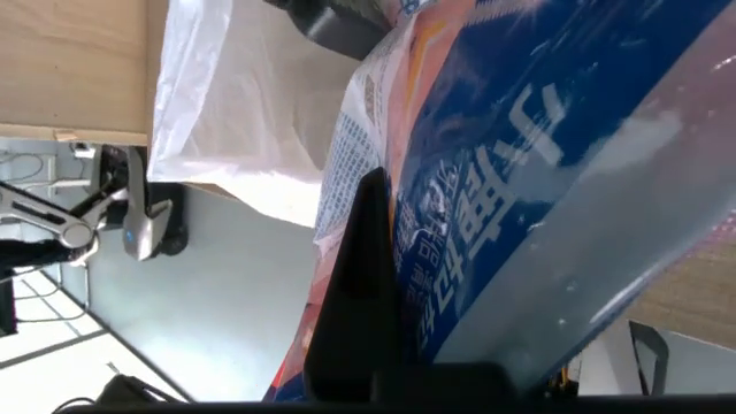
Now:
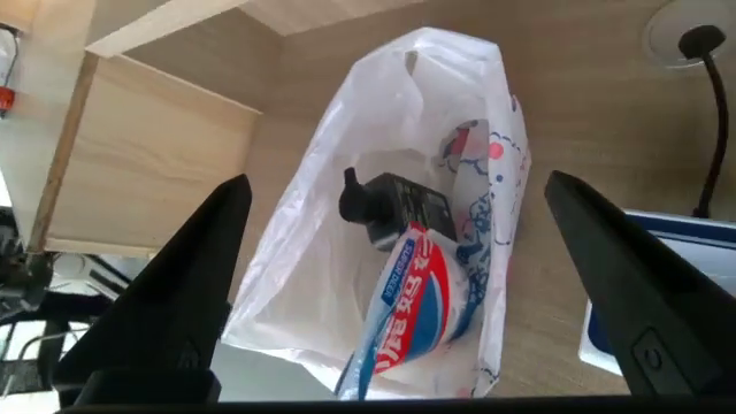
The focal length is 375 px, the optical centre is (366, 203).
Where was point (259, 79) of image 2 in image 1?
out of view
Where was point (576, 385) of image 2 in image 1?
hidden
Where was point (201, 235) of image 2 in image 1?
on the gripper
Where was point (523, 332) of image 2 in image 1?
hidden
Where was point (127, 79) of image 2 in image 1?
out of view
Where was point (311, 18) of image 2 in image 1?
out of view
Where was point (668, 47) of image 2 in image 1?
out of view
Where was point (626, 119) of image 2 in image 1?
out of view
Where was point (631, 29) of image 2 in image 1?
out of view
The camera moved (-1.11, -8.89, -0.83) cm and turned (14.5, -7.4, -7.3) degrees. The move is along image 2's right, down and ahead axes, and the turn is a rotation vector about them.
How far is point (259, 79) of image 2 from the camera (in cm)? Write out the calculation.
Same point in image 1: out of view, so can't triangulate
Estimated depth ≈ 63.9 cm
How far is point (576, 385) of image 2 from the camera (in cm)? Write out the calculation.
Same point in image 1: hidden, so can't triangulate
Estimated depth ≈ 27.6 cm
